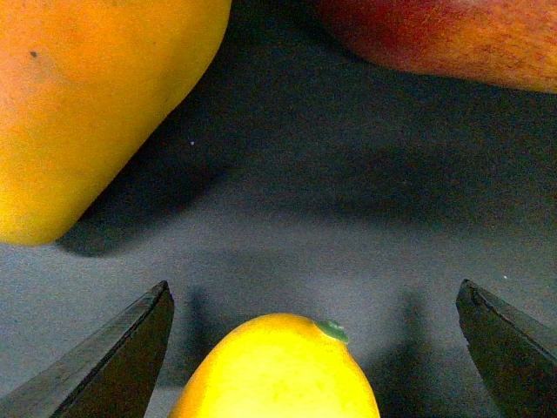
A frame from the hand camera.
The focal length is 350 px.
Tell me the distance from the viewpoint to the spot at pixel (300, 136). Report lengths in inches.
Approx. 4.9 in
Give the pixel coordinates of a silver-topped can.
Not in this picture
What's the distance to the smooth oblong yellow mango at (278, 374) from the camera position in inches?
Approx. 3.0 in
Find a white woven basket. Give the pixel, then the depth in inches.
No white woven basket in this image
